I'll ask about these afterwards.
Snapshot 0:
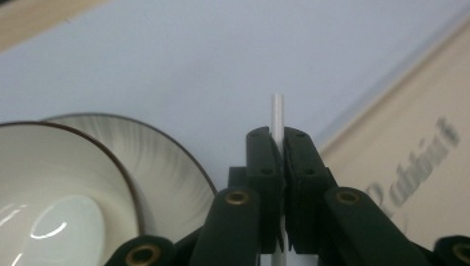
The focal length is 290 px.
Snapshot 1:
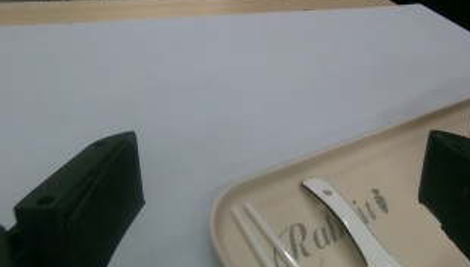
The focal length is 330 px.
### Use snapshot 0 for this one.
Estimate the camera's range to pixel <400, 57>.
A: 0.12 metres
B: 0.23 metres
B

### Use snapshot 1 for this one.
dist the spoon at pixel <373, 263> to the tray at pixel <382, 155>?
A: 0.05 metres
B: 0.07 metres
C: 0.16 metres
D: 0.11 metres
D

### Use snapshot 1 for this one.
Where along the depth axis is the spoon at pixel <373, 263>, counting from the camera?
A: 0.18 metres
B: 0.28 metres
A

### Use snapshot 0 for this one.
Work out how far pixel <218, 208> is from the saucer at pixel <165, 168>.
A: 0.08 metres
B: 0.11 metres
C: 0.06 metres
B

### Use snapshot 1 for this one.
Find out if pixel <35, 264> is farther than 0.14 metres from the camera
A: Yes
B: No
B

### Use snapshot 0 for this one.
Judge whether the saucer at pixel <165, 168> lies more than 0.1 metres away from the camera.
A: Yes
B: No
A

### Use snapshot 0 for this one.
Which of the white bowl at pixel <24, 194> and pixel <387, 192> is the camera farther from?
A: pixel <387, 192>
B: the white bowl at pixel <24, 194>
A

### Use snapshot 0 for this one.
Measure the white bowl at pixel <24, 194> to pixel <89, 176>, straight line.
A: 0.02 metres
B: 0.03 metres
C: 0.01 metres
B

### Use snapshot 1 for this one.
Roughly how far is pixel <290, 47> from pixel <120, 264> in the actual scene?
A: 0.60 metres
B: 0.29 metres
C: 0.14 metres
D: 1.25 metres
B

